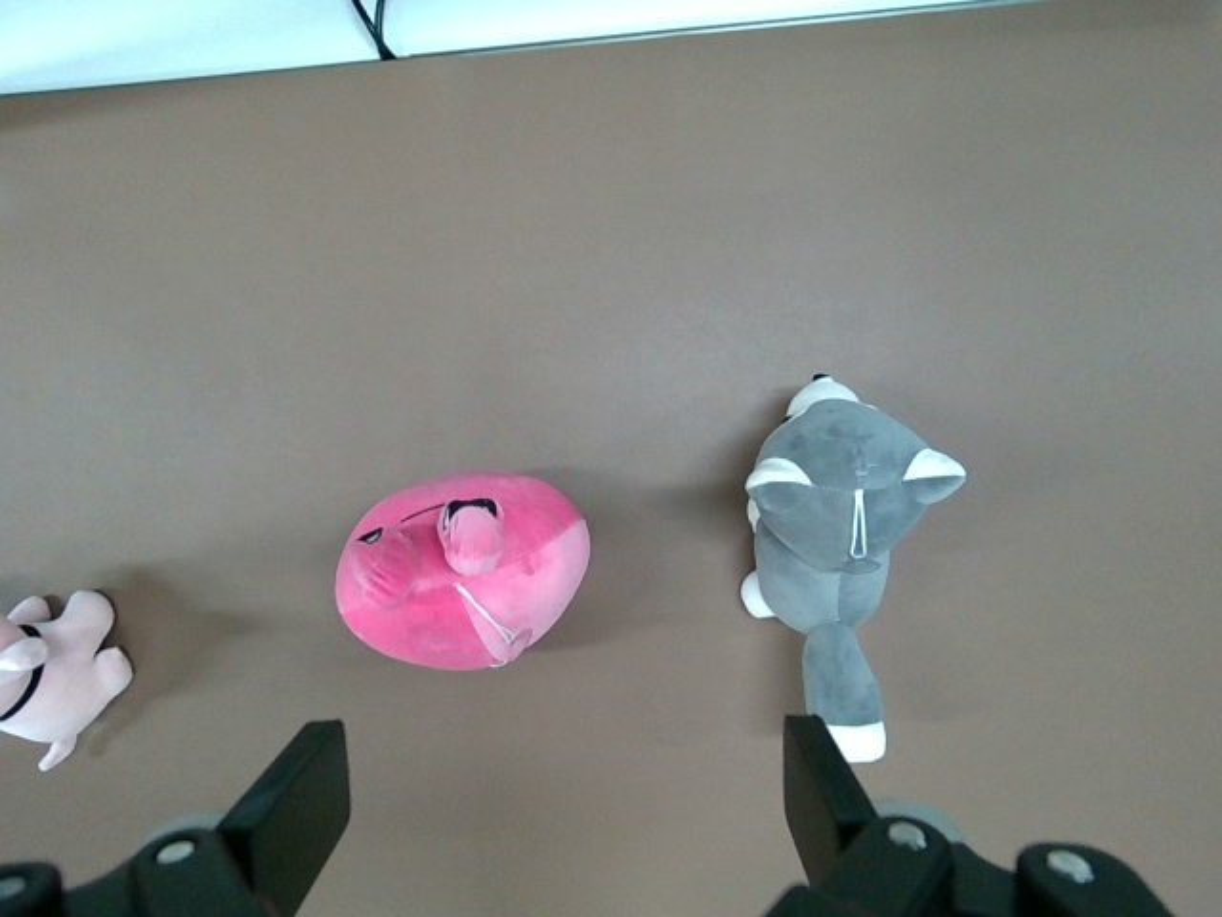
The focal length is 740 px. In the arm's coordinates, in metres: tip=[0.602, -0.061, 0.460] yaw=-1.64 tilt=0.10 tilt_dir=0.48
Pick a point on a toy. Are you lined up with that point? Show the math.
Toy: at (464, 564)
Where the gripper would land: (627, 515)
Error right in the picture ~ -0.094 m
Error up in the picture ~ -0.011 m
Picture right, in the arm's axes = (cos(yaw), sin(yaw)) = (cos(-1.64), sin(-1.64)) = (-0.069, -0.998)
Picture up, in the arm's axes = (-sin(yaw), cos(yaw)) = (0.998, -0.069)
Move = error right * picture right + error up * picture up = -0.094 * (-0.069, -0.998) + (-0.011) * (0.998, -0.069) = (-0.004, 0.095) m
Target = tip + move = (0.602, -0.061) + (-0.004, 0.095) = (0.598, 0.034) m
Distance to move = sqrt((-0.004)**2 + 0.095**2) = 0.095 m
Lined up (within 0.02 m)? 0.095 >= 0.02, so no
